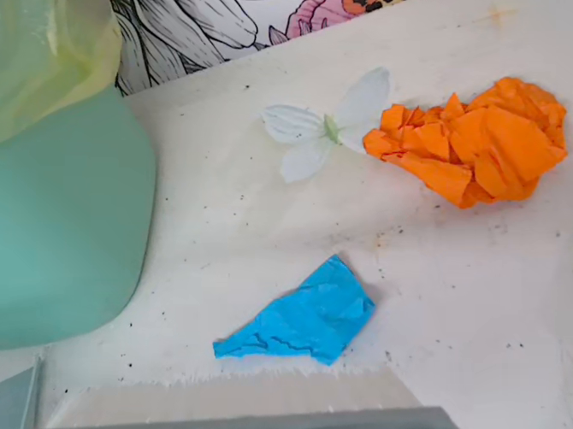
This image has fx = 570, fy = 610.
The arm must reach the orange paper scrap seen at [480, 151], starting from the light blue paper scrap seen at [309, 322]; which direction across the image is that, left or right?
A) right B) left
A
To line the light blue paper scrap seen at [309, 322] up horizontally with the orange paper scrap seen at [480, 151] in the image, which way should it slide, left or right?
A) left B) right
B
